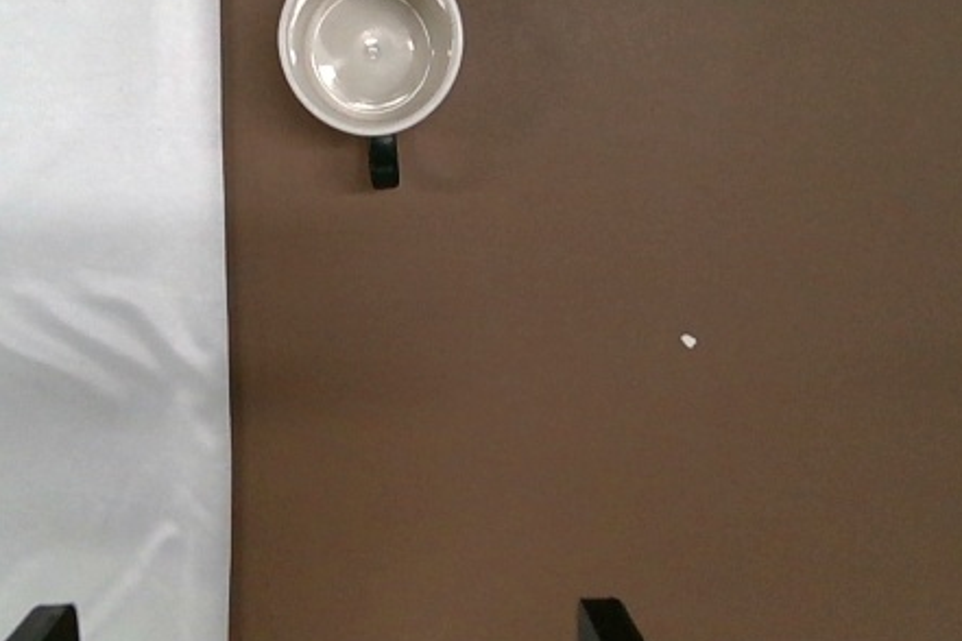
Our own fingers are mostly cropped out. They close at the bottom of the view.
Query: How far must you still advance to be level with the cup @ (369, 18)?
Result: 36.9 cm
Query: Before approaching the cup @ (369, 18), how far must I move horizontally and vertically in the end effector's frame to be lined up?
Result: 0.4 cm right, then 19.2 cm up
